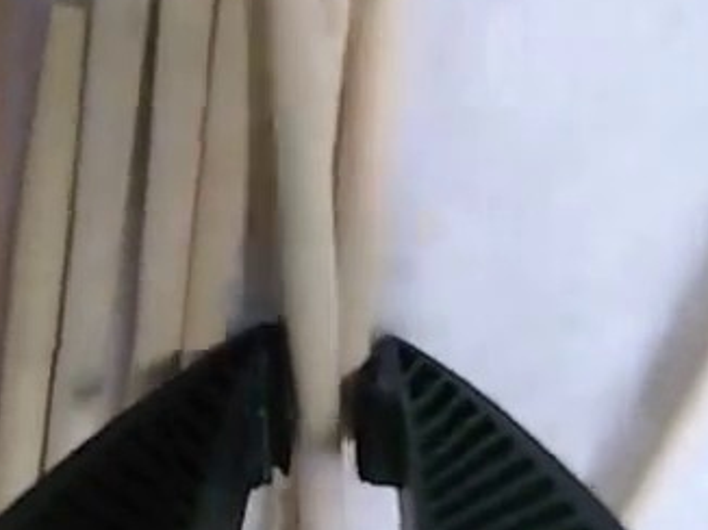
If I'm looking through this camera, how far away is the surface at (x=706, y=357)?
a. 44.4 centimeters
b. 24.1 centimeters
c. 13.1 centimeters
c
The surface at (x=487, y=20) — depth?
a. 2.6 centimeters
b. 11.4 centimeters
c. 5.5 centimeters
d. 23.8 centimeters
b
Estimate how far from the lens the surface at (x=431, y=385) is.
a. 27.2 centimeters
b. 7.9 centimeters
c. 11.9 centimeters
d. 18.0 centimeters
c
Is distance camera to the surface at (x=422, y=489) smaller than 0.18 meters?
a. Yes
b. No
a
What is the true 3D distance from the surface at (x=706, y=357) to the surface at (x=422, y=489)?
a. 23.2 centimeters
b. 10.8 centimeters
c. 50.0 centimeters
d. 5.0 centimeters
d
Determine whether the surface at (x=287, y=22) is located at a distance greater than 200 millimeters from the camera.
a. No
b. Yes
a
